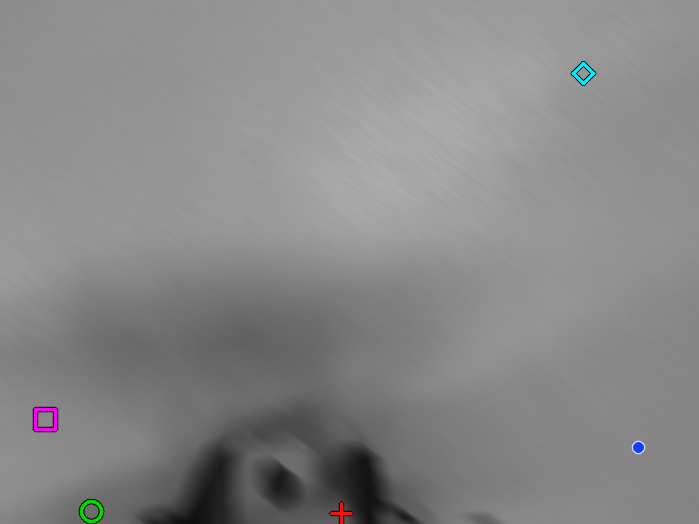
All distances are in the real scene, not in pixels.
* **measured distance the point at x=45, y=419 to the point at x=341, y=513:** 9.2 cm
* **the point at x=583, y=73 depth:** 15.0 cm
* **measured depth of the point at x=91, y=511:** 14.9 cm
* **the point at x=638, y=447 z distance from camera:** 15.6 cm
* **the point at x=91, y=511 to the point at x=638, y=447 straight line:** 16.5 cm
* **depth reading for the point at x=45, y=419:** 14.8 cm
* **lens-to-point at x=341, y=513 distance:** 15.3 cm
